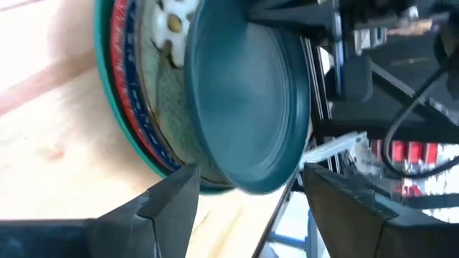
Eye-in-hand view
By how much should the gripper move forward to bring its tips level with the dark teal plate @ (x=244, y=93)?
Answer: It's 12.6 centimeters.
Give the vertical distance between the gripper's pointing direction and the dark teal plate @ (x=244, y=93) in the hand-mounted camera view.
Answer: Around 1.3 centimeters up, I think.
